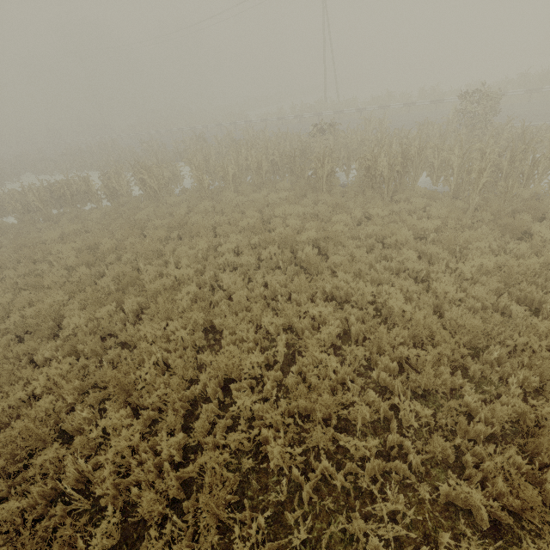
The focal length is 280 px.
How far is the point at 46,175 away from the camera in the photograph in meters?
27.8

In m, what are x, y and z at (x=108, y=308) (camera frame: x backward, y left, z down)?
(-7.30, 4.41, 0.90)

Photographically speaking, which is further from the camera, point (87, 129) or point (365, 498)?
point (87, 129)

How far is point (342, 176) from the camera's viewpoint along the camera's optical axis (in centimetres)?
1410

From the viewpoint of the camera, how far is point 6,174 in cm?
2608

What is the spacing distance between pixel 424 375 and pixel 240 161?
42.7 ft

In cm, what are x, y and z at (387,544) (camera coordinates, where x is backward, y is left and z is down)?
(-320, -131, 314)

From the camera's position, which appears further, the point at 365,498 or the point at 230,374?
the point at 230,374

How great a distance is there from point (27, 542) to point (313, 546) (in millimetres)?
3522

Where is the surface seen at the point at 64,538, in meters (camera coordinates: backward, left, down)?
(-3.36, 2.57, 3.22)

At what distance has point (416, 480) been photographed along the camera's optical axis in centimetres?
363

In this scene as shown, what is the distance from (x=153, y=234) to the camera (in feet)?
33.0

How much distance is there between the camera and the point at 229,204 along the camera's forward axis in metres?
11.3

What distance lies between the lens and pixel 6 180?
92.9 ft

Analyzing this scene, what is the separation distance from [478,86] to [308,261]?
2724cm

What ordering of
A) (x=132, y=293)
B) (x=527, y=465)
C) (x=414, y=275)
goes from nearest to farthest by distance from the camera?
(x=527, y=465) < (x=414, y=275) < (x=132, y=293)

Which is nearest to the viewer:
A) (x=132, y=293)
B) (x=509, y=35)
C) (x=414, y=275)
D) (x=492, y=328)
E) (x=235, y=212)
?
(x=492, y=328)

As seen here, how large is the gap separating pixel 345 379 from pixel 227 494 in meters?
2.45

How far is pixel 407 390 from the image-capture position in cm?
437

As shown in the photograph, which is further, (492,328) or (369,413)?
(492,328)

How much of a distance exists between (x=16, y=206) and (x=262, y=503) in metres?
19.0
